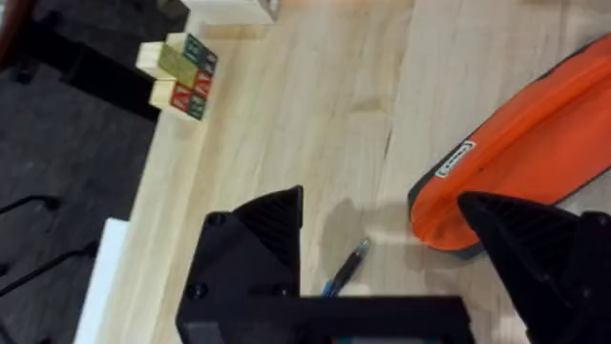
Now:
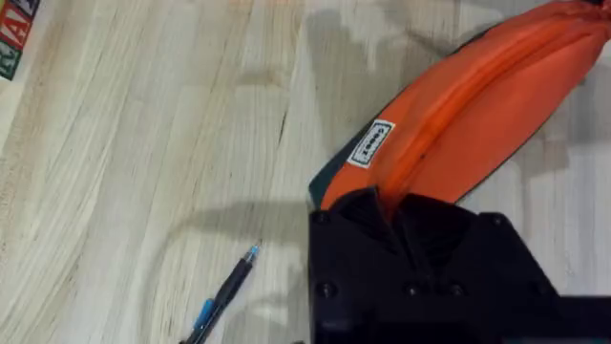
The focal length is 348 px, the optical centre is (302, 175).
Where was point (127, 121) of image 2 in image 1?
[272, 146]
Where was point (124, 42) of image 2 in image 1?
[269, 87]
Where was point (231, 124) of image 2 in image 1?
[346, 145]
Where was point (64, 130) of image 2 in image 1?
[232, 154]
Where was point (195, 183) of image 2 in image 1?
[319, 192]
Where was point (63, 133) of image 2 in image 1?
[231, 156]
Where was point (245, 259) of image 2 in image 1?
[356, 253]
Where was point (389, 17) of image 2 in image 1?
[489, 40]
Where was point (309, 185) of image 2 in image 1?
[408, 193]
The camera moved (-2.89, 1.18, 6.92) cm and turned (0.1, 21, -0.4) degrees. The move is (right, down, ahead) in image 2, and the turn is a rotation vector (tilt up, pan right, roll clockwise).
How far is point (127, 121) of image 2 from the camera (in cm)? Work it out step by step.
Same point in image 1: (272, 146)
Lens distortion: small
Without the rotation = (272, 146) rotated by (-0.1, -21, 0.4) degrees = (133, 143)
Shift in y = 143 - 121 = 22 px
Pixels from centre = 143 - 175 = -32 px
Depth = (focal length * move down - pixels from centre * move ahead) / shift = (348 * 1.18 - (-32) * 6.92) / 22 = (410.64 - (-221.44)) / 22 = 632.08 / 22 = 28.7 cm
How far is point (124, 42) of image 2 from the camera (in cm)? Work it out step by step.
Same point in image 1: (269, 87)
Lens distortion: small
Without the rotation = (269, 87) rotated by (-0.1, -21, 0.4) degrees = (130, 77)
Shift in y = 77 - 42 = 35 px
Pixels from centre = 77 - 175 = -98 px
Depth = (focal length * move down - pixels from centre * move ahead) / shift = (348 * 1.18 - (-98) * 6.92) / 35 = (410.64 - (-678.16)) / 35 = 1088.8 / 35 = 31.1 cm
